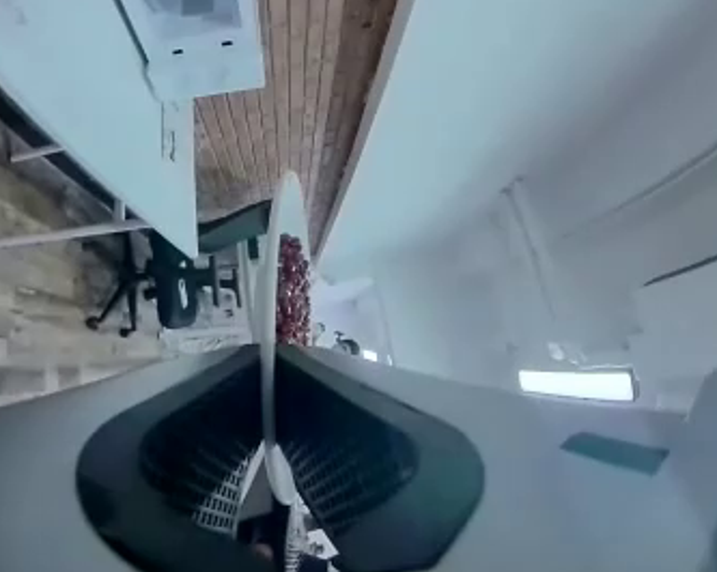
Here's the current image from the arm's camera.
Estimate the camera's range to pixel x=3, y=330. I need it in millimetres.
about 704 mm

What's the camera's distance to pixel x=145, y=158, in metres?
about 0.474 m

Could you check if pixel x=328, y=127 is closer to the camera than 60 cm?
nope

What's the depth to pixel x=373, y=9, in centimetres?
about 75.4 cm

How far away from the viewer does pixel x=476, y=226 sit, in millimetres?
about 3098 mm

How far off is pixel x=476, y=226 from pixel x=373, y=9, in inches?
about 101.3 in

